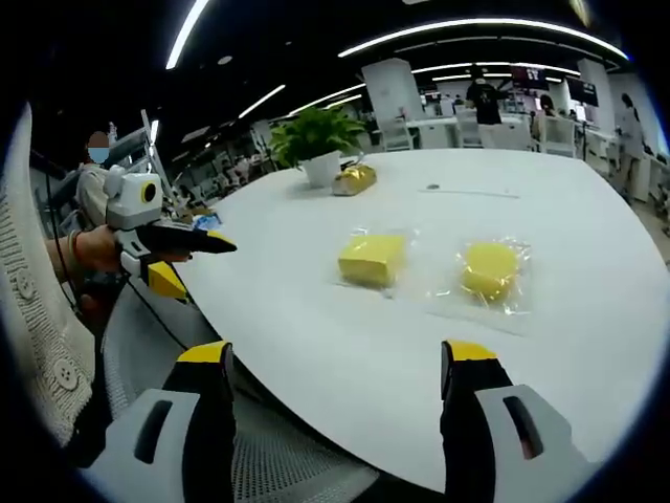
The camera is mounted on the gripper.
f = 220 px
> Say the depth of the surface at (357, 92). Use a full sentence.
Along the camera's viewing axis, the surface at (357, 92) is 4.44 metres out.
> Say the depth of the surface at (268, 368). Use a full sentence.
Along the camera's viewing axis, the surface at (268, 368) is 0.24 metres out.
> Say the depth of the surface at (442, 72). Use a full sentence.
Along the camera's viewing axis, the surface at (442, 72) is 3.73 metres out.
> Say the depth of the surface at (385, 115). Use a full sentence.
Along the camera's viewing axis, the surface at (385, 115) is 4.42 metres out.
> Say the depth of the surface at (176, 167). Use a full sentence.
Along the camera's viewing axis, the surface at (176, 167) is 4.30 metres out.
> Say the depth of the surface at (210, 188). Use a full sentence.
Along the camera's viewing axis, the surface at (210, 188) is 4.71 metres out.
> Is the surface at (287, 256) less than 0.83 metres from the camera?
yes
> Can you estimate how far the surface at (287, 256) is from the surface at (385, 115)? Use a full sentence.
The surface at (385, 115) and the surface at (287, 256) are 5.19 metres apart.
